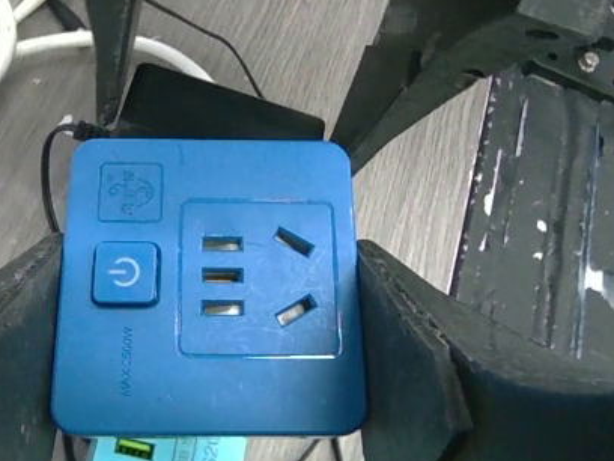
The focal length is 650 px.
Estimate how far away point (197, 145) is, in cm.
13.3
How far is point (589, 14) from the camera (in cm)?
14.8
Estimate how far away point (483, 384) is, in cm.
6.9
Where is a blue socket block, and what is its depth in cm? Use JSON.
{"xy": [206, 342], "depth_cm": 12.2}
